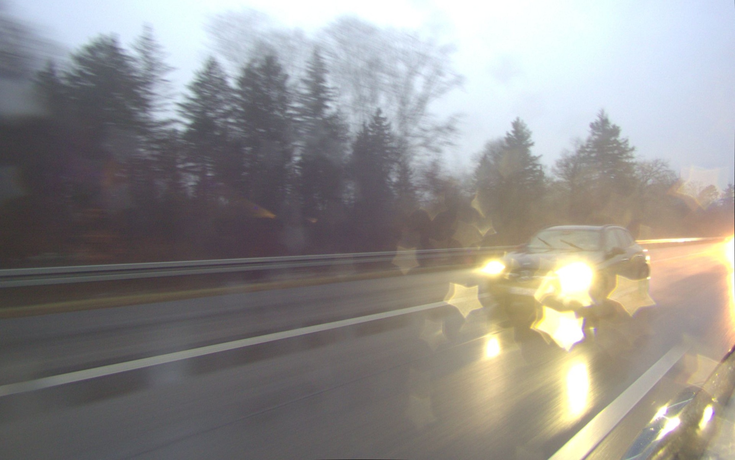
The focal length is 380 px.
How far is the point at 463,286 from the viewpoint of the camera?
9.91m

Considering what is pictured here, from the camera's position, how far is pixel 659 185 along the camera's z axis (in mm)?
79979

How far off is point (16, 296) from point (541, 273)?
12.6m

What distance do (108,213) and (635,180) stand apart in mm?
89142

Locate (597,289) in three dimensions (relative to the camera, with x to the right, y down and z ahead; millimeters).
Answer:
(3931, 1038, 6360)

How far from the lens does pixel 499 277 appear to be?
7283mm

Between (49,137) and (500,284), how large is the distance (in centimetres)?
1939

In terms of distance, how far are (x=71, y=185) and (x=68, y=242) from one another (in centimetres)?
1206

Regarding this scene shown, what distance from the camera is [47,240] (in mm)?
18252

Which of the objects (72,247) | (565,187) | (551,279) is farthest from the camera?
(565,187)

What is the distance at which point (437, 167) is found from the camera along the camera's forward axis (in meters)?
46.2

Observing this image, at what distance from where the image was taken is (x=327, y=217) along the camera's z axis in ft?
112

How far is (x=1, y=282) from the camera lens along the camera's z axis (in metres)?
6.58

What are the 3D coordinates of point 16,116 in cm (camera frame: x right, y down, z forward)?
(-1454, -441, 1598)

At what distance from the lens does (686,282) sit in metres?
10.8

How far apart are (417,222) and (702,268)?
40.5 ft

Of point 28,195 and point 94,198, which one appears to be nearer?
point 28,195

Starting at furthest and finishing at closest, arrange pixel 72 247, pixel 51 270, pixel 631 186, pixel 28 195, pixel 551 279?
1. pixel 631 186
2. pixel 72 247
3. pixel 28 195
4. pixel 51 270
5. pixel 551 279

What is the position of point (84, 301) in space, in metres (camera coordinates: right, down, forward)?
(-5.37, 1.40, 7.33)

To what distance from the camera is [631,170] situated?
75855mm

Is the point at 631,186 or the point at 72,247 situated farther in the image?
the point at 631,186

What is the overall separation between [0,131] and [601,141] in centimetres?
8930

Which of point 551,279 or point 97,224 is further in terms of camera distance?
point 97,224
